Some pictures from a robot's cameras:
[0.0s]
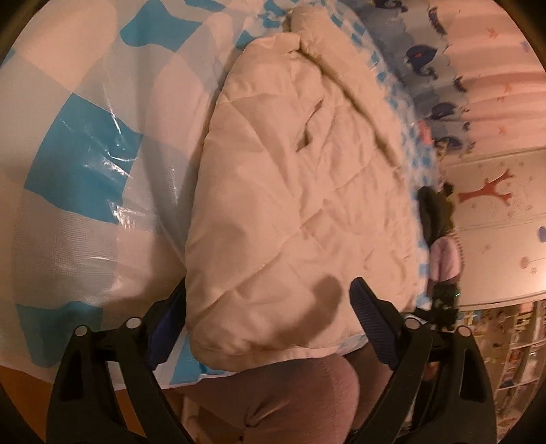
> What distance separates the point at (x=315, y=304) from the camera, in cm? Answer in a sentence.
It's 11.4 centimetres away.
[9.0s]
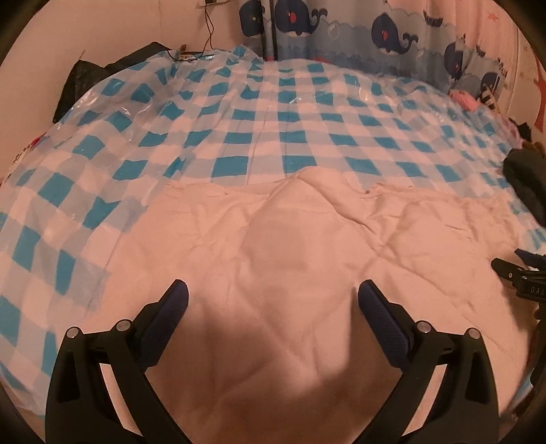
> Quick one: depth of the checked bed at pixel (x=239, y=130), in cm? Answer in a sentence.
It's roughly 41.9 centimetres from the lens.
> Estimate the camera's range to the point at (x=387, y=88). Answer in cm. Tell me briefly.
55.4 centimetres.
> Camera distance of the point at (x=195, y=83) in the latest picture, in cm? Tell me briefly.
About 50.4 centimetres from the camera.
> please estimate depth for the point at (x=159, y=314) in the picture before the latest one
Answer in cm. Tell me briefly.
Looks like 7.1 centimetres.
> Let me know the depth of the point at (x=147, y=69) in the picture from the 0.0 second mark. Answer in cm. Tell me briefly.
8.1 centimetres.
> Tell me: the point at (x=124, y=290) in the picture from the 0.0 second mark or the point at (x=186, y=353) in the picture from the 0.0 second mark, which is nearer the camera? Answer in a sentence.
The point at (x=124, y=290) in the picture from the 0.0 second mark is closest.
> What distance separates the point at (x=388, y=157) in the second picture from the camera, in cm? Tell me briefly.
Somewhere near 36.6 centimetres.
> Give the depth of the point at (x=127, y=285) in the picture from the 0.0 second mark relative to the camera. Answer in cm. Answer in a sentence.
The point at (x=127, y=285) in the picture from the 0.0 second mark sits about 7.8 centimetres away.
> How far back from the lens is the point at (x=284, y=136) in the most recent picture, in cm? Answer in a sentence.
It's 41.0 centimetres away.
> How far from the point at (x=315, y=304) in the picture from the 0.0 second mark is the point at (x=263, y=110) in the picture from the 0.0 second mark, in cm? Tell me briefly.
Best guess: 12.1 centimetres.
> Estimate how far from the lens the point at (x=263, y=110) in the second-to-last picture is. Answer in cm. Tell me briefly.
11.6 centimetres, roughly.
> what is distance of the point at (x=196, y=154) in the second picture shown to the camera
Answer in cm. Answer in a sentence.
It's 34.6 centimetres away.
